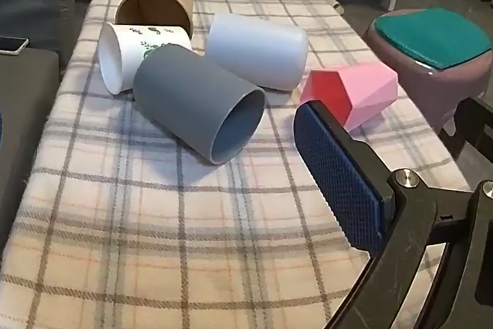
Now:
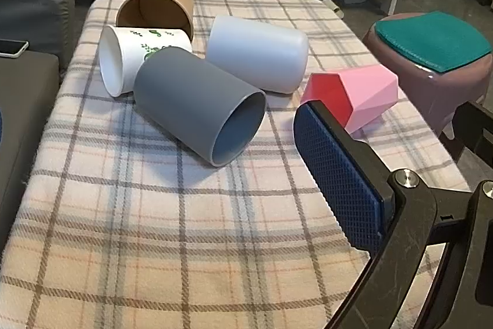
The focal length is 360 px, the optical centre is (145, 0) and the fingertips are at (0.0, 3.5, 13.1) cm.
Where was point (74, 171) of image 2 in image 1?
[74, 169]
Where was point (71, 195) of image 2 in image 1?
[71, 193]
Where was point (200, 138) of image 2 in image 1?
[199, 136]
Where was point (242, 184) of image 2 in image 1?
[241, 182]
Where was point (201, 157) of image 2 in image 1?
[200, 154]
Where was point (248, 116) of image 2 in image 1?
[248, 114]
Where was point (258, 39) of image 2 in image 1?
[257, 36]
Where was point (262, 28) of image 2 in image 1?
[261, 25]
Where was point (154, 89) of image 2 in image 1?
[154, 87]
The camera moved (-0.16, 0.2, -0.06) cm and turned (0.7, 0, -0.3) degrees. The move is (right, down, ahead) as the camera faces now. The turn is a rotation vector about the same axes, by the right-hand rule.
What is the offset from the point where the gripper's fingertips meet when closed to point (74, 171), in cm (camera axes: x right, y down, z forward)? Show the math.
In image 1: (74, 169)
Lens distortion: too large to triangulate
Estimated depth ≈ 26.4 cm
Right of the camera ≈ -5.8 cm
Down from the camera ≈ 13.8 cm
From the fingertips = (right, down, depth) - fingertips = (-5.8, 13.8, 26.4) - (0.0, 3.5, 13.1) = (-5.8, 10.3, 13.3) cm
Between the fingers? no
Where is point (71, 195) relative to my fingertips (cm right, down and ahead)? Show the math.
In image 1: (71, 193)
Lens distortion: too large to triangulate
Estimated depth ≈ 24.3 cm
Right of the camera ≈ -5.7 cm
Down from the camera ≈ 14.9 cm
From the fingertips = (right, down, depth) - fingertips = (-5.7, 14.9, 24.3) - (0.0, 3.5, 13.1) = (-5.7, 11.4, 11.2) cm
Between the fingers? no
